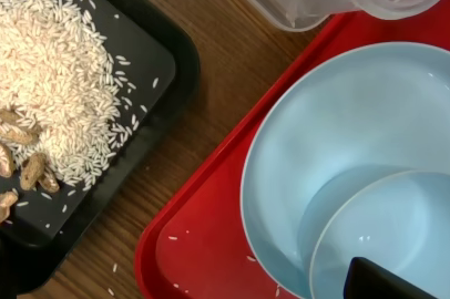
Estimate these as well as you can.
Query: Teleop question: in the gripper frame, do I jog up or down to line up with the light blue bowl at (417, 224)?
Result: down
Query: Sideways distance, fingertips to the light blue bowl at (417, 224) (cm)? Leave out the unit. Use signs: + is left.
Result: -17.5
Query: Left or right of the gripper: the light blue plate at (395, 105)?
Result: right
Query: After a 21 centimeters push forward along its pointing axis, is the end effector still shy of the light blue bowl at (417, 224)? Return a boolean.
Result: False
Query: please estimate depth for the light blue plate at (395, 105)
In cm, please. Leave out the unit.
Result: 24.3
